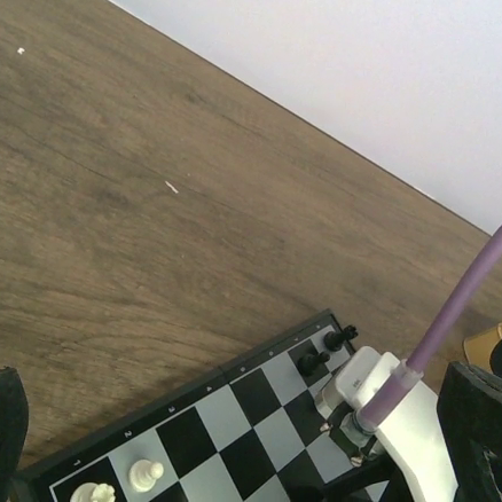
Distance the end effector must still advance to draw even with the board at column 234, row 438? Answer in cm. ~13.5 centimeters
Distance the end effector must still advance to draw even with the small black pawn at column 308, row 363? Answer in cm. ~20.3 centimeters
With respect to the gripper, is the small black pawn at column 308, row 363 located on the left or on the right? Right
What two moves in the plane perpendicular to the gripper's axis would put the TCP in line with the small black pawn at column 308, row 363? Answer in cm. 6.1 centimeters to the right, 17.1 centimeters down
